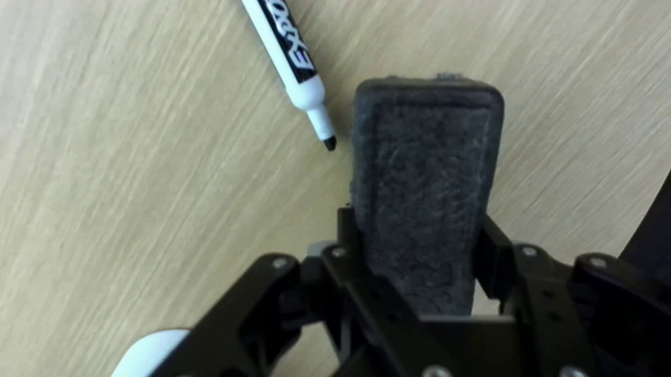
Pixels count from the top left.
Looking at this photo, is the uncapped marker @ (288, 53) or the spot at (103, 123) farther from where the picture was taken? I think the spot at (103, 123).
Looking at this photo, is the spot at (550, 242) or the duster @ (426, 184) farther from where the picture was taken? I think the spot at (550, 242).
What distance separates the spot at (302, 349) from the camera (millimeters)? 260 mm or so.
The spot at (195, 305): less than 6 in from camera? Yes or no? no
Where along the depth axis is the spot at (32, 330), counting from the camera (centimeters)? I'd estimate 24.9 cm.
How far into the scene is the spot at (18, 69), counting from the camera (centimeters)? Its depth is about 18.3 cm.
